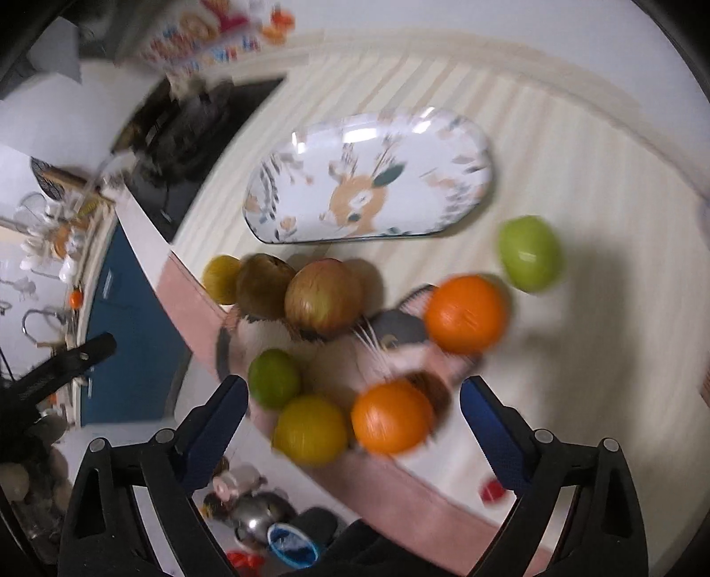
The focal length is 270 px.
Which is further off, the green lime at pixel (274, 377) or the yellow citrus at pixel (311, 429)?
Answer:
green lime
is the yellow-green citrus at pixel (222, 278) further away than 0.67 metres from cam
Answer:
no
